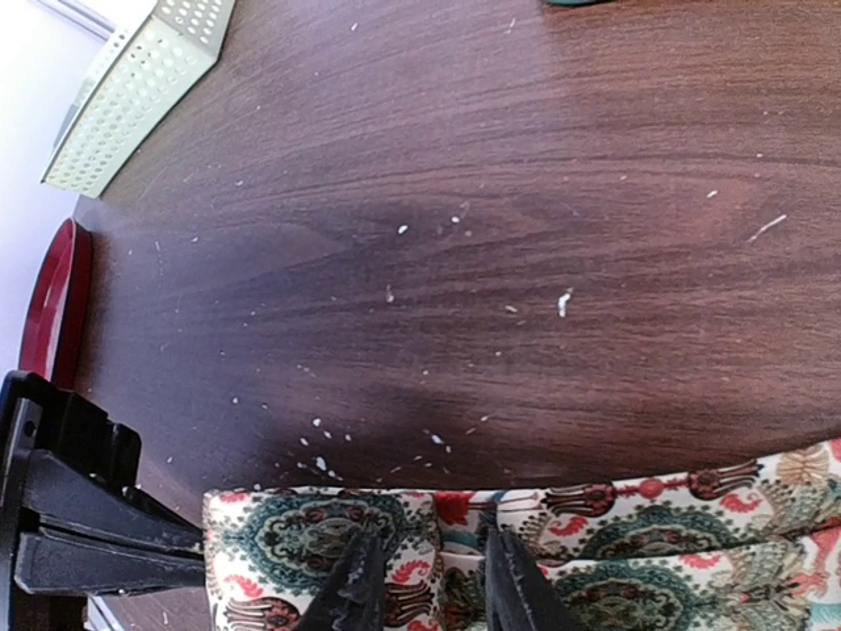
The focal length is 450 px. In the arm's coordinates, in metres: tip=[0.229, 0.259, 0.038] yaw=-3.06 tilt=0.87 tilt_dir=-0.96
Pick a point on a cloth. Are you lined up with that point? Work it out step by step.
Cloth: at (726, 548)
Going straight down, the gripper lands at: (482, 532)
Gap right in the image ≈ 0.065 m
Gap up in the image ≈ -0.006 m
Image right, in the arm's axes = (cos(yaw), sin(yaw)) = (cos(-3.06), sin(-3.06)) = (-0.997, -0.082)
Image up, in the arm's axes = (-sin(yaw), cos(yaw)) = (0.082, -0.997)
Move = gap right * image right + gap up * image up = 0.065 * (-0.997, -0.082) + (-0.006) * (0.082, -0.997) = (-0.065, 0.001) m
Target = tip + move = (0.229, 0.259) + (-0.065, 0.001) = (0.164, 0.260) m
Length of the move = sqrt((-0.065)^2 + 0.001^2) = 0.065 m
Lined up (within 0.02 m)? 0.065 >= 0.02, so no
